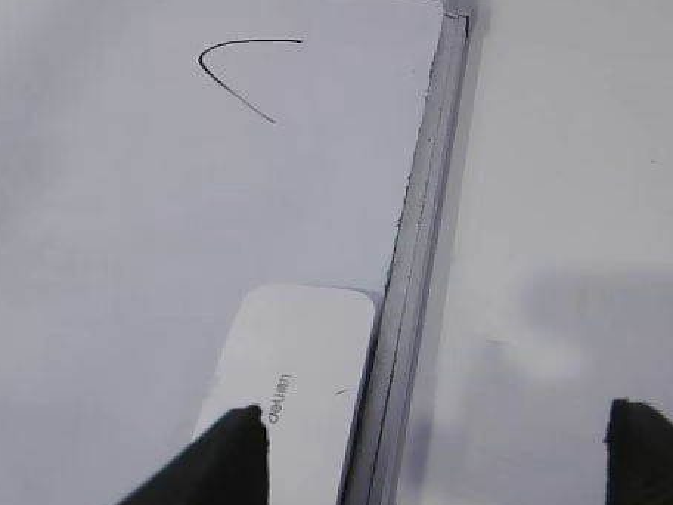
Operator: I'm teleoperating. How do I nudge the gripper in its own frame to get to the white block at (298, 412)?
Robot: Left 5.2 centimetres, down 9.0 centimetres, forward 14.9 centimetres.
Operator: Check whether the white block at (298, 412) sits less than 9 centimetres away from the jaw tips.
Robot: Nope.
